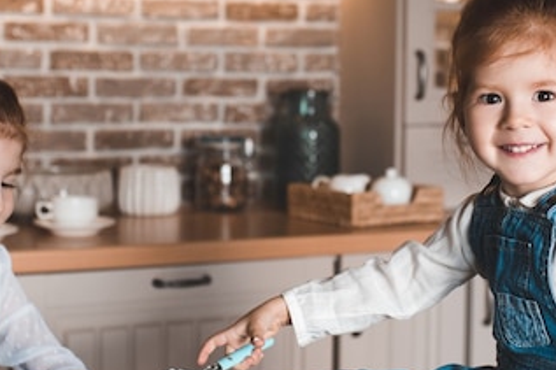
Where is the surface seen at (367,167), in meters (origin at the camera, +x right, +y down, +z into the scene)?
(0.25, -0.05, 3.65)

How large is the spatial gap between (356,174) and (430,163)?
0.78ft

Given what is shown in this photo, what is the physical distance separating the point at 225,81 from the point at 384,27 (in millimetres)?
485

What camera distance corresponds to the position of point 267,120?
148 inches

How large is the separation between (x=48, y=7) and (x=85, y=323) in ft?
3.27

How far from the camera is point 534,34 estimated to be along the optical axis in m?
1.50

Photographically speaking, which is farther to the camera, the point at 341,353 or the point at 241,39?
the point at 241,39

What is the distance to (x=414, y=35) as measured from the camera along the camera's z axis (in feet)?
11.5

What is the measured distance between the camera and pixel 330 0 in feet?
12.5

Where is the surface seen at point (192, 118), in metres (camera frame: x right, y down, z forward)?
(-0.25, -0.19, 3.65)

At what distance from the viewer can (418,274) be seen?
172 centimetres

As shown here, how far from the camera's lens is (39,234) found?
303 cm

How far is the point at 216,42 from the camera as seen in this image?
12.0 feet

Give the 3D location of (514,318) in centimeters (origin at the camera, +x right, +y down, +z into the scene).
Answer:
(27, 15, 147)

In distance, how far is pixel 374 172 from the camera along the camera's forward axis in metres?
3.62

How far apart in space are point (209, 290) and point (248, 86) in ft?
3.04

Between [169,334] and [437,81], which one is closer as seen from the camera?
[169,334]

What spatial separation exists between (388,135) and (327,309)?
1.92 meters

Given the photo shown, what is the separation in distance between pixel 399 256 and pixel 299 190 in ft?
5.44

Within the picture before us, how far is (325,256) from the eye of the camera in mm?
3086

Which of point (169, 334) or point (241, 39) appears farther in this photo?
point (241, 39)
